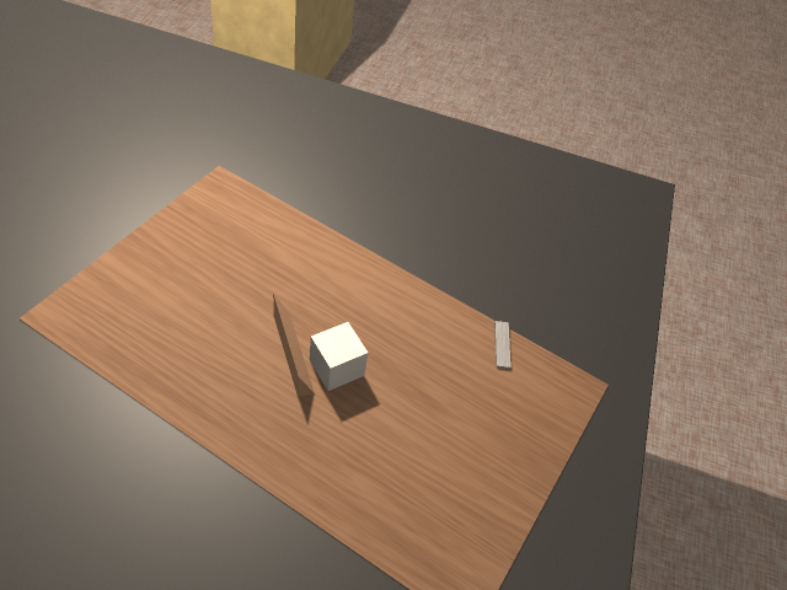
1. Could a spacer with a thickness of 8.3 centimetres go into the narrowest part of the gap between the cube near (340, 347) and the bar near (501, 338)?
yep
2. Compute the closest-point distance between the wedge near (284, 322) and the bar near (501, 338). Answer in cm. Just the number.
24.0
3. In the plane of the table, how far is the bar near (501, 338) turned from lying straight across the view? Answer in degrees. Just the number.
87
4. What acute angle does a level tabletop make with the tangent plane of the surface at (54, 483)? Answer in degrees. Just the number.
0
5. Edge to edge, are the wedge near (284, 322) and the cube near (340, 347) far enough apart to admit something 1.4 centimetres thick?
nope
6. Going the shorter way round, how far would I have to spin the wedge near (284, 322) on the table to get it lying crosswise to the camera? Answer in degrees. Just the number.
71
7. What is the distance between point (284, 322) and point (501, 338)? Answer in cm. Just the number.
29.0
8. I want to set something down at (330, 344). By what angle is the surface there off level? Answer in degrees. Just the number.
0
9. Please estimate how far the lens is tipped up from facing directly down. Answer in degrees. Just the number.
40
